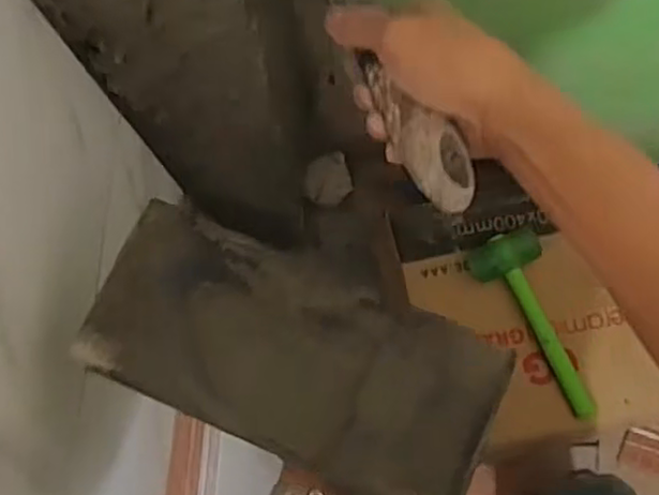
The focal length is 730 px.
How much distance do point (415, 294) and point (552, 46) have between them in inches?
17.54

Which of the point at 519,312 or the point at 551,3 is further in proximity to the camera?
the point at 519,312

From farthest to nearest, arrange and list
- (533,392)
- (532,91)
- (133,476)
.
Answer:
1. (533,392)
2. (133,476)
3. (532,91)

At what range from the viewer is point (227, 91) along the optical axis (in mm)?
684

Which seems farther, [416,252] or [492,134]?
[416,252]

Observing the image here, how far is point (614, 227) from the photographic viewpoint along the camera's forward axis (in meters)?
0.377

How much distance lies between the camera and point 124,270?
52.8cm

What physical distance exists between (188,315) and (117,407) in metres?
0.290

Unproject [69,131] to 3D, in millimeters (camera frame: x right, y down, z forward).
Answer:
(-208, -93, 587)

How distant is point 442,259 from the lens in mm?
1205

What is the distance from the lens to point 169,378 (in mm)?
524

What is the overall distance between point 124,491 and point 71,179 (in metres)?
0.393

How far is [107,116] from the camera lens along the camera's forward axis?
666 millimetres

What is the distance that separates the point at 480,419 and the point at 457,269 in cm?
67.0

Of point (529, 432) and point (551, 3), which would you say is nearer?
point (551, 3)

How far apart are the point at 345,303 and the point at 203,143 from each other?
0.363 metres

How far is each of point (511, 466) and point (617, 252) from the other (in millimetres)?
1117

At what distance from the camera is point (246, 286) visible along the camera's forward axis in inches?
21.07

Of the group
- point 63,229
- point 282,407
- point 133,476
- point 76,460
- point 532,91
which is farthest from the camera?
point 133,476

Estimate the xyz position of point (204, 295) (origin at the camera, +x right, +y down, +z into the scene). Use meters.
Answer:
(-0.091, 0.035, 0.528)

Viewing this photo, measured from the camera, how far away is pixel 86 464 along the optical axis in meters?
0.684

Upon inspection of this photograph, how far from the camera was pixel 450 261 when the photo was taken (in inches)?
47.26

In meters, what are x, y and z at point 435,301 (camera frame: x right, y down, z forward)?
(0.175, 0.089, 1.193)
